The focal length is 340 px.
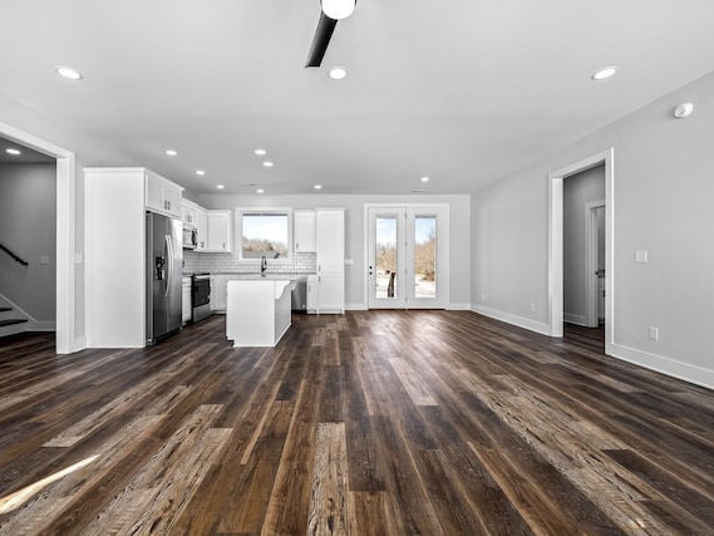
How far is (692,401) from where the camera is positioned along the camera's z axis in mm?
2701

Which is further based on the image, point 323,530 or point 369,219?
point 369,219

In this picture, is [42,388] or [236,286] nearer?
[42,388]

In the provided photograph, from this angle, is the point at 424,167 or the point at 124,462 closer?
the point at 124,462

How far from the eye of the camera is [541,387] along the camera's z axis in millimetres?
2923

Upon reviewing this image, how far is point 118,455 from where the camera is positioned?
172cm

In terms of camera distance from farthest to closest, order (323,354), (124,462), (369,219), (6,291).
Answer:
(369,219)
(6,291)
(323,354)
(124,462)

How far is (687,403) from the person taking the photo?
104 inches

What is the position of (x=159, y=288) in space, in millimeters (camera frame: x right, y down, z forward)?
(-2689, 273, 4468)

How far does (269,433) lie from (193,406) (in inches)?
29.7

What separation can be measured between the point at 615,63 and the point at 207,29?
10.4 feet

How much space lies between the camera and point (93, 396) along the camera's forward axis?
8.31 feet

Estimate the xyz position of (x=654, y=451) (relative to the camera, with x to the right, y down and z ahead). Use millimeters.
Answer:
(1609, 996, 1939)

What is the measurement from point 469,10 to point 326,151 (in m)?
2.91

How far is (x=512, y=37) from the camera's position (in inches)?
97.2

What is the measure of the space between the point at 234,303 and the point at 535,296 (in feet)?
15.1

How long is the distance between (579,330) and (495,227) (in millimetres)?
2382

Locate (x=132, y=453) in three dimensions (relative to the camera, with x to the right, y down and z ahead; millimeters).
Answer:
(-1196, 986, 1736)

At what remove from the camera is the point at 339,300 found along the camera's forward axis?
744 centimetres

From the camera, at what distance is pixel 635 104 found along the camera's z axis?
143 inches

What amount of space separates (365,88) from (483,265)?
17.4 feet

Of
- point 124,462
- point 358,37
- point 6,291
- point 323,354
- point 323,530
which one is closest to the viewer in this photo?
point 323,530

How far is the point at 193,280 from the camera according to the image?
5971 millimetres
